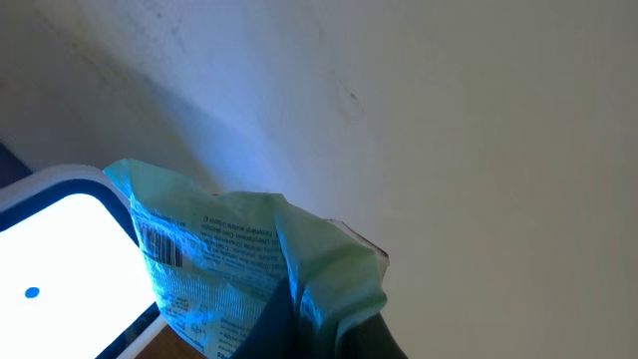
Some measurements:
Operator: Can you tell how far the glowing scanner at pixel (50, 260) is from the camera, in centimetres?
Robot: 13.1
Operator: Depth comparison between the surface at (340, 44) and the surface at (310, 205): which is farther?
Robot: surface at (310, 205)
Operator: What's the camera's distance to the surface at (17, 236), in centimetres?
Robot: 12.5
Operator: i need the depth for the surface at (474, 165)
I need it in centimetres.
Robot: 15.5
